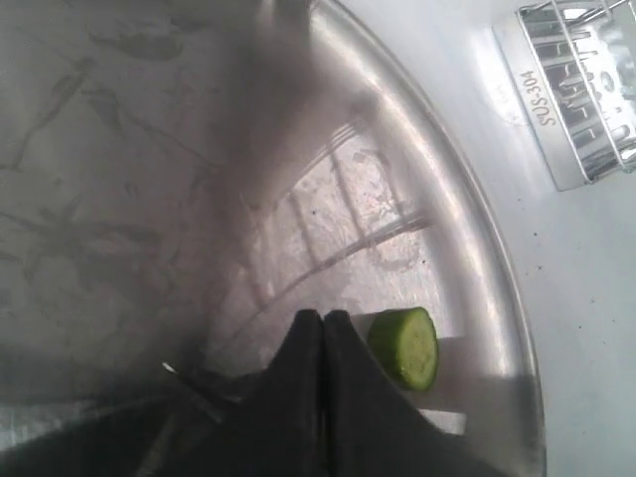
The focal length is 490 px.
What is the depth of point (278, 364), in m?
0.090
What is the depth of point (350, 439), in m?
0.067
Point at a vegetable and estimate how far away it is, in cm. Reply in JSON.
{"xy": [406, 346], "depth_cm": 15.7}
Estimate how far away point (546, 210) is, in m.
0.261
